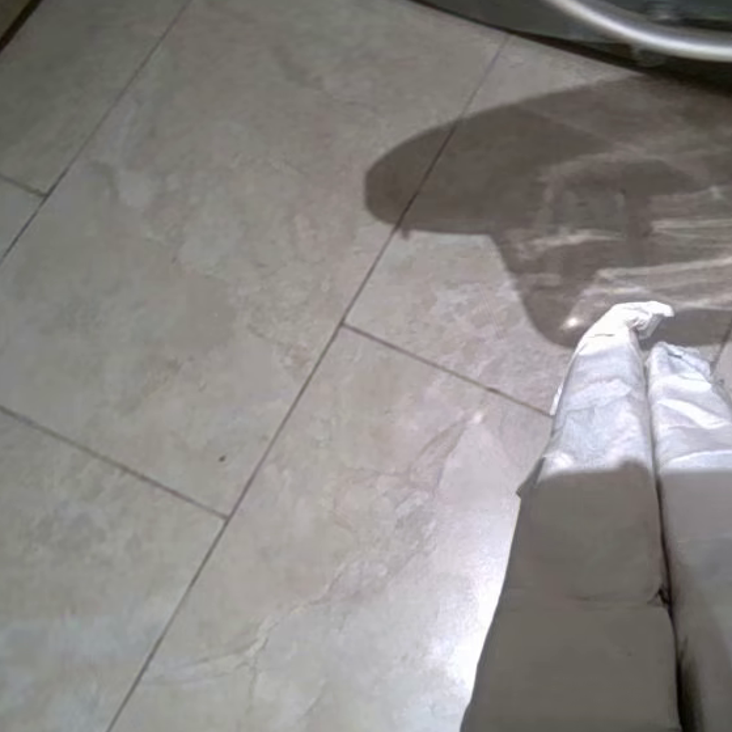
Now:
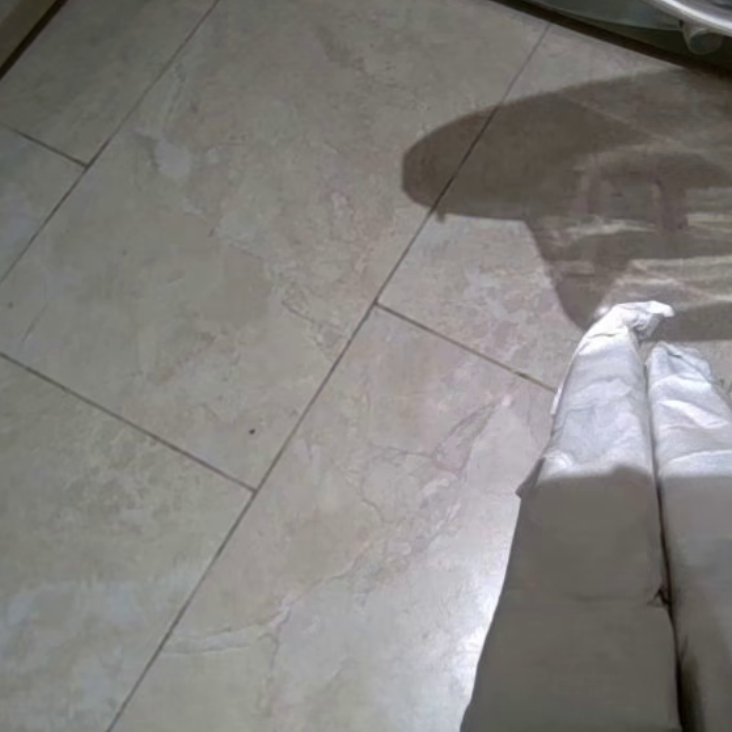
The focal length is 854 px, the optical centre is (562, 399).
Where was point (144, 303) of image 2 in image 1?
[108, 332]
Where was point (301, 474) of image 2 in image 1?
[273, 500]
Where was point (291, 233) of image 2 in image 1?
[254, 256]
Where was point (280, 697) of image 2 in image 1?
[260, 726]
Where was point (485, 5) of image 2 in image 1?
[442, 19]
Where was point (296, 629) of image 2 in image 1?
[274, 656]
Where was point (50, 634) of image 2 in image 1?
[24, 673]
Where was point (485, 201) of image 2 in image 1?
[448, 216]
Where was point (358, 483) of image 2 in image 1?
[331, 507]
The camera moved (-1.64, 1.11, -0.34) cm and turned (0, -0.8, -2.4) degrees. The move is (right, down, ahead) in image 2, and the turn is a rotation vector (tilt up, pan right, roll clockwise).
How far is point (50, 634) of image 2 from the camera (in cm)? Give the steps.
Match in image 1: (24, 673)
Lens distortion: too large to triangulate
Depth ~ 71.6 cm
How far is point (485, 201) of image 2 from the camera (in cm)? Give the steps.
Match in image 1: (448, 216)
Lens distortion: small
With the camera's turn undone = (448, 216) rotated by (0, 0.8, 2.4) degrees = (468, 212)
Disparity in x = 468 - 485 = -17 px
Pixels from centre = 468 - 562 = -94 px
Depth = (focal length * move right - pixels from centre * move ahead) / disparity = (854 * (-1.64) - (-94) * (-0.34)) / (-17) = (-1400.56 - 31.96) / (-17) = -1432.52 / (-17) = 84.3 cm
